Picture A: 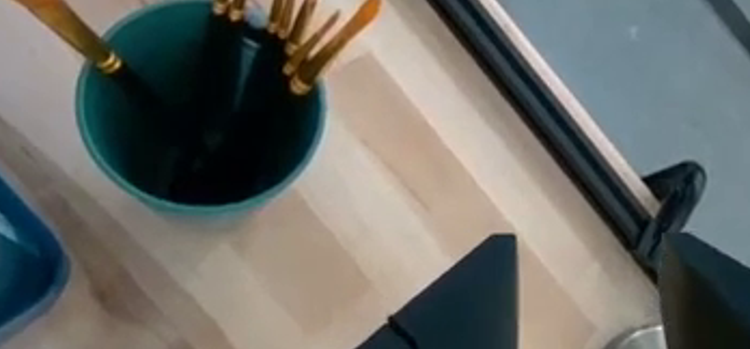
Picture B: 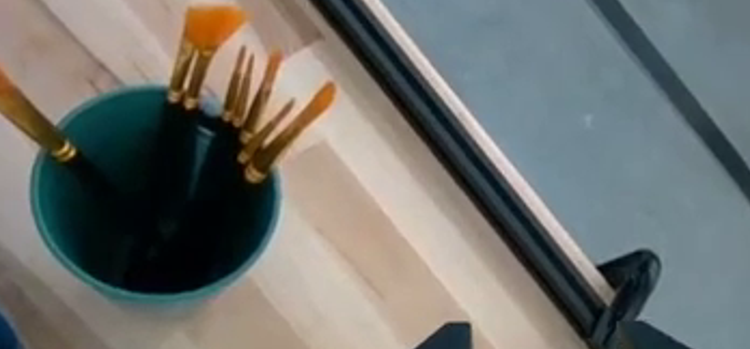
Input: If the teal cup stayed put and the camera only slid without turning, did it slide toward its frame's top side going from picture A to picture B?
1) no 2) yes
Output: 2)
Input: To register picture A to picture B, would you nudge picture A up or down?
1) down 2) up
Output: 1)
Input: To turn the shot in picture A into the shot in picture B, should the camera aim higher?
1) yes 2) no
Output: 1)
